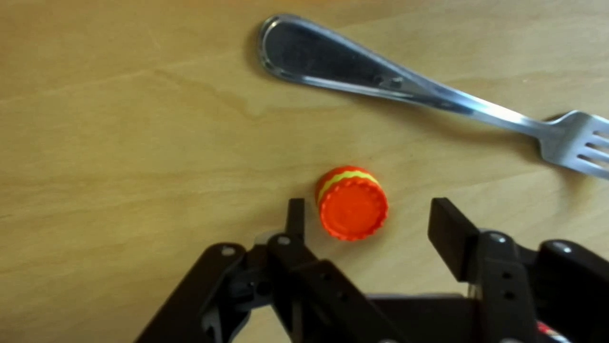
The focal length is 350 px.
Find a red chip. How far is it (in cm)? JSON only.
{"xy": [355, 209], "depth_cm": 15.8}
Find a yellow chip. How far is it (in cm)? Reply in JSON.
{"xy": [355, 175], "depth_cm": 15.7}
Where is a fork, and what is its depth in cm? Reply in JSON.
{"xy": [404, 88], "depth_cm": 14.8}
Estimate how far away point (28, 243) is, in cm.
16.8
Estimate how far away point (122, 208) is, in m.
0.165
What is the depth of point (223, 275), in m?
0.103
